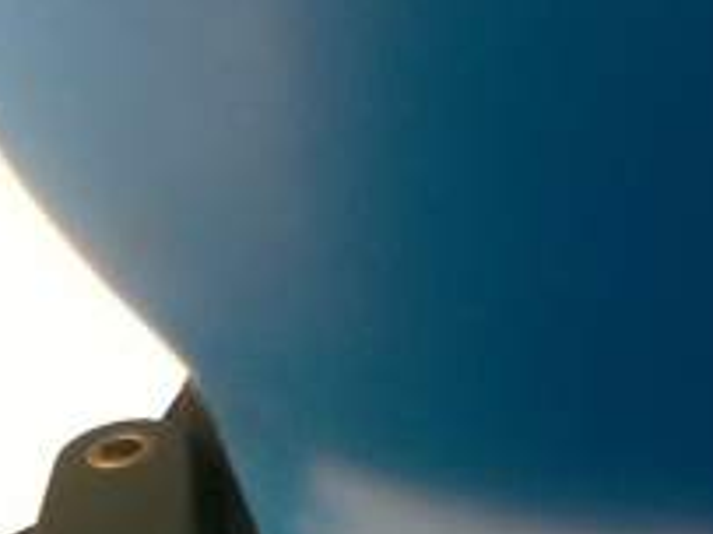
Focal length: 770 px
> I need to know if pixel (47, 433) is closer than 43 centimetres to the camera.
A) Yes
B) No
A) Yes
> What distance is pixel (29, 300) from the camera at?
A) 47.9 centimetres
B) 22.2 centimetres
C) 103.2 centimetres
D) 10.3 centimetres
B) 22.2 centimetres
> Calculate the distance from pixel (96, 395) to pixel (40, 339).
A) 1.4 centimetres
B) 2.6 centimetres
B) 2.6 centimetres
